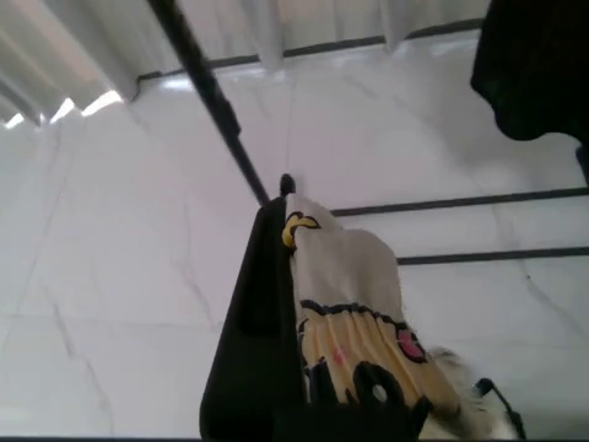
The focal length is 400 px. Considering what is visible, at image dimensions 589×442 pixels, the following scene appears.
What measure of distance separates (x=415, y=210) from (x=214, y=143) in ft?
2.102

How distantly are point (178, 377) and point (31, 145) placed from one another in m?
1.082

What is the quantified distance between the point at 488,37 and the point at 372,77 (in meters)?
0.635

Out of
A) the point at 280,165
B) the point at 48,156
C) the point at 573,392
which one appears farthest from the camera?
the point at 48,156

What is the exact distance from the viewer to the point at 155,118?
1355 mm

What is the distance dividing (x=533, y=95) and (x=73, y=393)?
1.168 metres

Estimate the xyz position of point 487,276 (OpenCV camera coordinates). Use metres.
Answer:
(0.421, 0.123, 0.920)

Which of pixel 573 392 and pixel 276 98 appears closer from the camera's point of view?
pixel 573 392

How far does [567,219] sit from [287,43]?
919 mm

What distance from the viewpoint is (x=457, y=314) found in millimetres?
897

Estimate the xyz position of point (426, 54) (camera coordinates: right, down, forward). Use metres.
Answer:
(0.392, -0.498, 1.241)

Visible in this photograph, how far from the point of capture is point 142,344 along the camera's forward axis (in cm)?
99.4

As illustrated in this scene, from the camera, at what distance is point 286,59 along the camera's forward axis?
52.09 inches

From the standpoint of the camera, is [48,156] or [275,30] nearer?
[275,30]

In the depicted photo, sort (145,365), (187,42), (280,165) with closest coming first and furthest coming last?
(187,42), (145,365), (280,165)

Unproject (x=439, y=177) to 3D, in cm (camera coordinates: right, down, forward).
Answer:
(36.4, -11.0, 105.0)

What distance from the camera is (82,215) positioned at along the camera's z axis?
1225mm

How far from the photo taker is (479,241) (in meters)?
0.959

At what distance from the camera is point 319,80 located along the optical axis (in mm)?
1278

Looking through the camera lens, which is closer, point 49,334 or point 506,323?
point 506,323

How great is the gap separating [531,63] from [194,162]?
35.91 inches

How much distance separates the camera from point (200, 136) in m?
1.277

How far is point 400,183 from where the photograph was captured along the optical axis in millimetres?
1062
